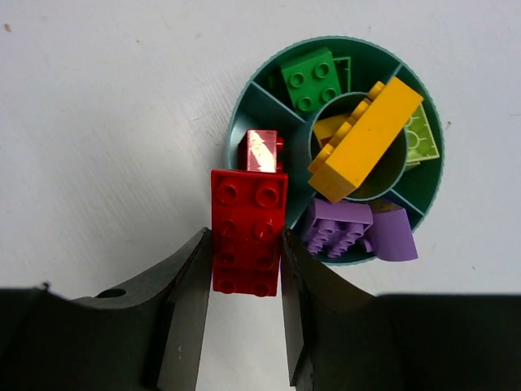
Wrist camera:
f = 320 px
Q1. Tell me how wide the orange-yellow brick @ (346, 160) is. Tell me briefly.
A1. The breadth of the orange-yellow brick @ (346, 160) is about 0.9 inches.

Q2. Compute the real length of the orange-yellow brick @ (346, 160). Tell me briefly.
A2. From one end to the other, the orange-yellow brick @ (346, 160) is roughly 2.7 inches.

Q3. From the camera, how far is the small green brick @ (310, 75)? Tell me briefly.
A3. In camera coordinates, the small green brick @ (310, 75) has a depth of 7.8 inches.

